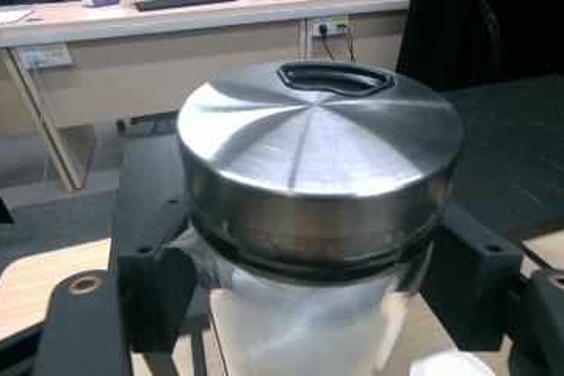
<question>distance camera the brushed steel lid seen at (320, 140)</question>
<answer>0.062 meters.</answer>
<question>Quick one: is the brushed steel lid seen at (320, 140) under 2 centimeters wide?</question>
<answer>Nope.</answer>
